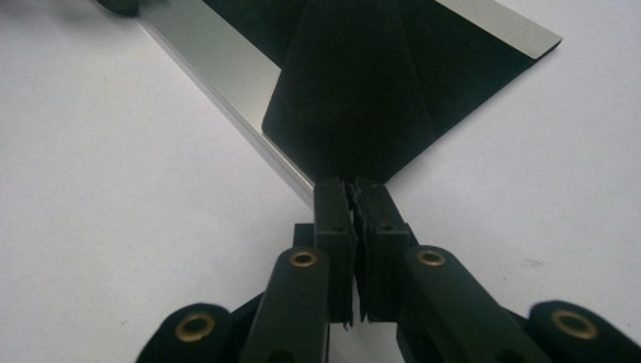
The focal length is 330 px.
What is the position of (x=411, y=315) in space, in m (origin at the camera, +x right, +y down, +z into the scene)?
(0.018, 0.026, 0.064)

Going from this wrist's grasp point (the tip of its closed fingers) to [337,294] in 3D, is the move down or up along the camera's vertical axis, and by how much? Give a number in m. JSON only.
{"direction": "down", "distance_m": 0.018}

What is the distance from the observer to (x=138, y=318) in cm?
9.7

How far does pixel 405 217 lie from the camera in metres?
0.119

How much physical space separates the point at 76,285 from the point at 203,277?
0.126ft

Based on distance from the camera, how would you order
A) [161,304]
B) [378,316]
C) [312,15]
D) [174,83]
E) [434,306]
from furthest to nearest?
[312,15]
[174,83]
[161,304]
[378,316]
[434,306]

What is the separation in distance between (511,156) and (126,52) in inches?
7.13

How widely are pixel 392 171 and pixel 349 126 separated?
0.025 metres

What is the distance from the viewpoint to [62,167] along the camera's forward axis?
0.122m

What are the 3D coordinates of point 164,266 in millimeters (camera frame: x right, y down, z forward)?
(-50, 28, 105)

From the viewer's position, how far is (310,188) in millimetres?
105

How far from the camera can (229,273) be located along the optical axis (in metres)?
0.105

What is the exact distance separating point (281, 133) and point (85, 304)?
81 millimetres

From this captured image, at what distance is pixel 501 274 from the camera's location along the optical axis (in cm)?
11.0

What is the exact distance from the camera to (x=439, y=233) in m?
0.116

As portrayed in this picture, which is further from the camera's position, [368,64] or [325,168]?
[368,64]

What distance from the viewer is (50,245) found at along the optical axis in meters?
0.107

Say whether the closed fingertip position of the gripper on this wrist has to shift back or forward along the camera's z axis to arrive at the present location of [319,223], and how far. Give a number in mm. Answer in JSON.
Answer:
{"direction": "back", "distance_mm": 37}

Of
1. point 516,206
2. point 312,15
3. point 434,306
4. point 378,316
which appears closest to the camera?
point 434,306

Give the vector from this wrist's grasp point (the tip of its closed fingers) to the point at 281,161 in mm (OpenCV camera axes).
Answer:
(-22, -13, 1)

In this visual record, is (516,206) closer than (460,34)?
Yes

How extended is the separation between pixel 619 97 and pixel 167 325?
0.210 meters

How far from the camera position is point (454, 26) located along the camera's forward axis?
172 millimetres

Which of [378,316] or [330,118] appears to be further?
[330,118]

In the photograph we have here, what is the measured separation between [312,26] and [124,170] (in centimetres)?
10.9

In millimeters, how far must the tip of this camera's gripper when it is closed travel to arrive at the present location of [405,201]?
25

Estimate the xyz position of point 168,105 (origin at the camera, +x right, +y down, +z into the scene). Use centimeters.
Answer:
(-6.5, -3.3, 14.0)
